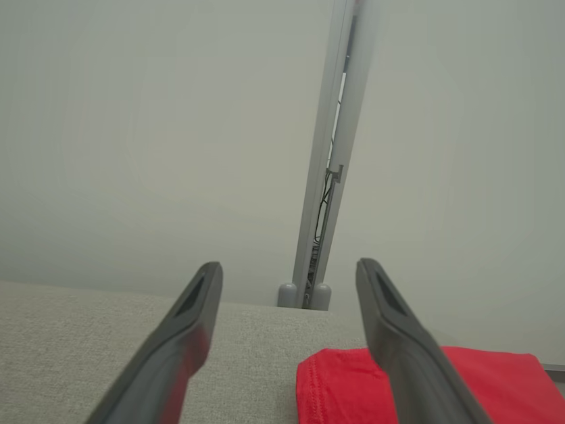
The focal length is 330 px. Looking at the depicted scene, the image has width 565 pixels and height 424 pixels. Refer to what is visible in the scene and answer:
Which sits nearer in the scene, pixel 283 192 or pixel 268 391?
pixel 268 391

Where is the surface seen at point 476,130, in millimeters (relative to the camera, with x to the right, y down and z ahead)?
(355, -149, 617)

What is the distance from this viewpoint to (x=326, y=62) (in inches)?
23.09

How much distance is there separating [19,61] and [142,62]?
8.42 inches

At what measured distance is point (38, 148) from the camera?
627 millimetres

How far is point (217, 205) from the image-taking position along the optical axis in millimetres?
662

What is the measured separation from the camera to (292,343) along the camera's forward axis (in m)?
0.35

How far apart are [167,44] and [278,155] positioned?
25.7 centimetres

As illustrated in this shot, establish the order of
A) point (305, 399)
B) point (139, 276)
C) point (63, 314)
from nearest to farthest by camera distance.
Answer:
point (305, 399) → point (63, 314) → point (139, 276)

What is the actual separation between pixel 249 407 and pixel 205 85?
516 mm

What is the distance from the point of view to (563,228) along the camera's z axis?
689 mm

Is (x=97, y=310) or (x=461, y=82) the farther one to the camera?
(x=461, y=82)

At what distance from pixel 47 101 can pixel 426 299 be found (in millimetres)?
852

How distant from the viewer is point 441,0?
55.0cm

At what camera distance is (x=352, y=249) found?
696 mm

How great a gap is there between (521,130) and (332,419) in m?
0.63

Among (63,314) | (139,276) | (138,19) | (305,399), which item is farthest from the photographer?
(139,276)

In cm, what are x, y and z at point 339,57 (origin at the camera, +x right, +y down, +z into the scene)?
(9.6, -25.9, 58.1)

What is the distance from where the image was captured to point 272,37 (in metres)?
0.57

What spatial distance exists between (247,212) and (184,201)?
12.4cm

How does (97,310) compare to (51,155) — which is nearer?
(97,310)

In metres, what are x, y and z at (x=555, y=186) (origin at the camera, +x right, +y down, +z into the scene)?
(0.543, -0.052, 0.655)

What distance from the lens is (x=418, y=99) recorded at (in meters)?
0.60
